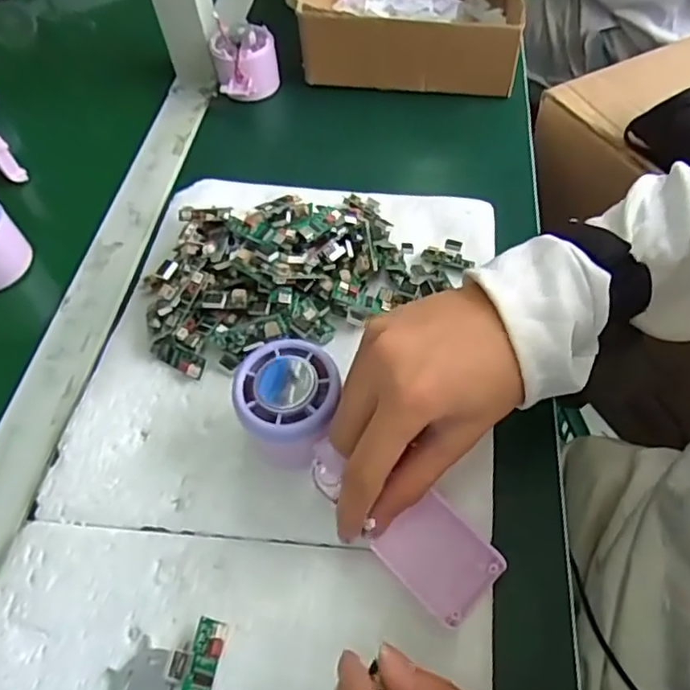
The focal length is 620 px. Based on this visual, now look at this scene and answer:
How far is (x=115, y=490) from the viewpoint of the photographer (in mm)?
366

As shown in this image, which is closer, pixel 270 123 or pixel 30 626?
pixel 30 626

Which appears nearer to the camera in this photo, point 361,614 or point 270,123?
point 361,614

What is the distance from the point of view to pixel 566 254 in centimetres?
30.7

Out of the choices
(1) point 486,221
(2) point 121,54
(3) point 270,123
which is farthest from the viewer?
(2) point 121,54

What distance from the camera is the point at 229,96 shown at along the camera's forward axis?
21.94 inches

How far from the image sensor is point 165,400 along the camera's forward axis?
0.397 metres

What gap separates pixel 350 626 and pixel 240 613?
5.4 centimetres

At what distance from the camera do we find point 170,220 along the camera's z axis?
18.79 inches

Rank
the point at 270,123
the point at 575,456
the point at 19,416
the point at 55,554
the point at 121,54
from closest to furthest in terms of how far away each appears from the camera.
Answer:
1. the point at 55,554
2. the point at 19,416
3. the point at 575,456
4. the point at 270,123
5. the point at 121,54

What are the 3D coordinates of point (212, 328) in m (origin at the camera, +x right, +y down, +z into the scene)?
(-0.082, -0.012, 0.406)

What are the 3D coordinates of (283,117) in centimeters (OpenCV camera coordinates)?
(-5.7, -21.7, 58.4)

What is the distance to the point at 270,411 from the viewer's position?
0.326m

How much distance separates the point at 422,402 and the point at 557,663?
0.437 meters

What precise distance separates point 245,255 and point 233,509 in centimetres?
15.6

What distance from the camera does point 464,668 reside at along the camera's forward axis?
30.3 centimetres

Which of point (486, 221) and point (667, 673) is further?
point (486, 221)

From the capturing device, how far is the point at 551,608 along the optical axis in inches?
23.69

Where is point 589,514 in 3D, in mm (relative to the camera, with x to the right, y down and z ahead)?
(197, 135, 488)

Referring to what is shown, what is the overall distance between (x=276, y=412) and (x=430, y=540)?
4.01 inches

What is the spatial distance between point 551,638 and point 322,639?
0.365 meters

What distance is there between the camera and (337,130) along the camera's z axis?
0.586 meters

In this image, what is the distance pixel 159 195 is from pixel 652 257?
0.376 metres
